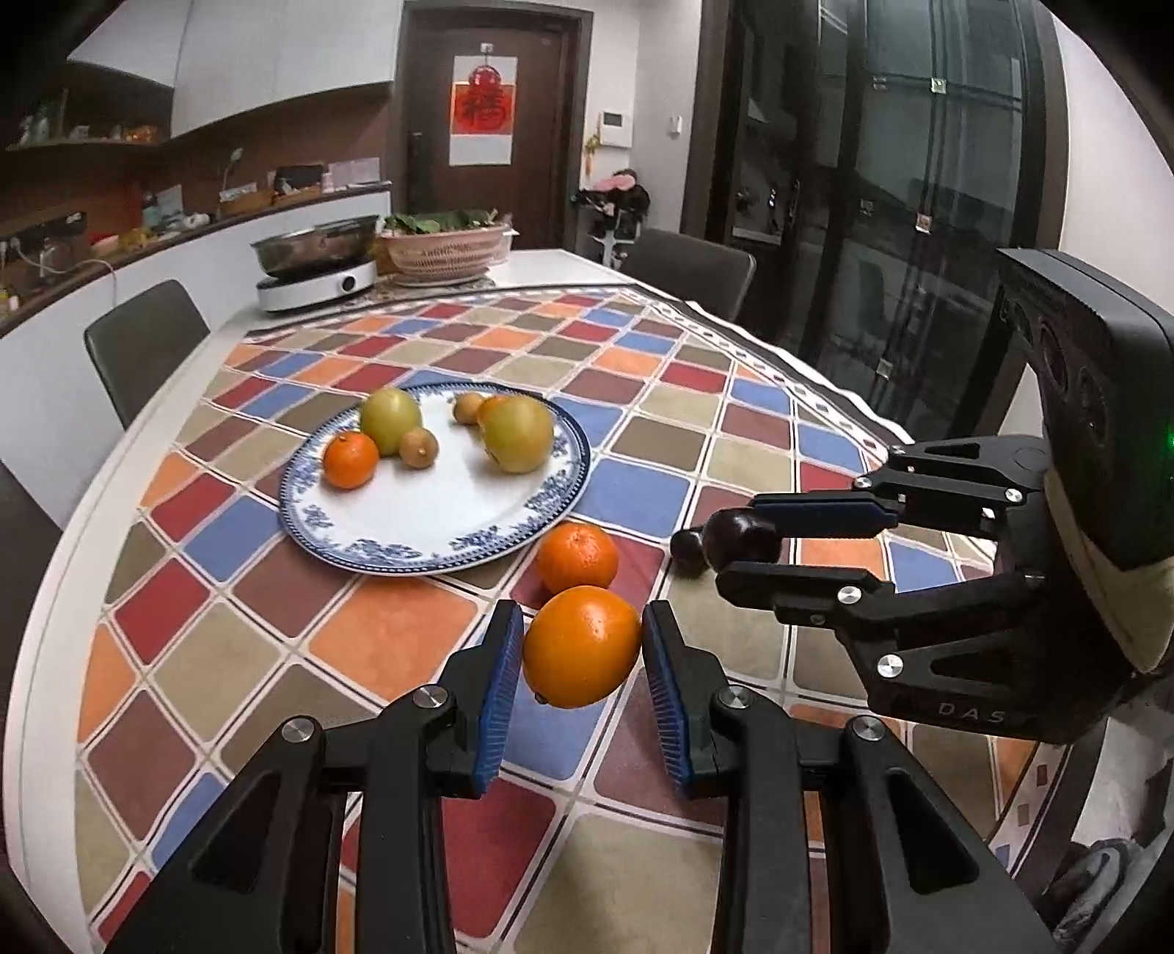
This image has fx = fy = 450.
[request] In terms of distance to the camera, which is greater: the blue-and-white plate or the pot @ (x=332, y=246)?
[reply] The pot
[request] I'm wondering whether the large green-yellow fruit @ (x=519, y=425) is less wide than 0.09m. Answer yes or no.
[reply] Yes
[request] How far does the large green-yellow fruit @ (x=519, y=425) lie from the point of view of this shot?
[reply] 0.278m
[request] Need depth of the smaller tangerine @ (x=352, y=455) from the camera.
[reply] 0.265m
